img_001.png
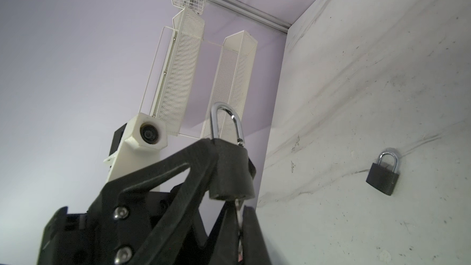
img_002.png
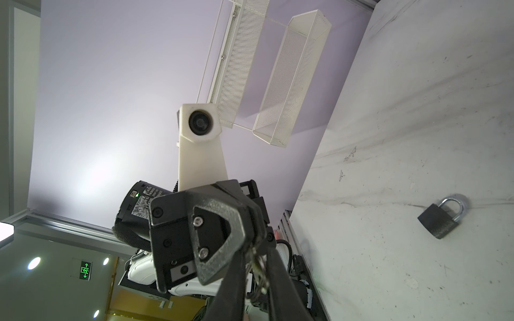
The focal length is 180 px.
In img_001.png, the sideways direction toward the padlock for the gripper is right.
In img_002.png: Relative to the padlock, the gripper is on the left.
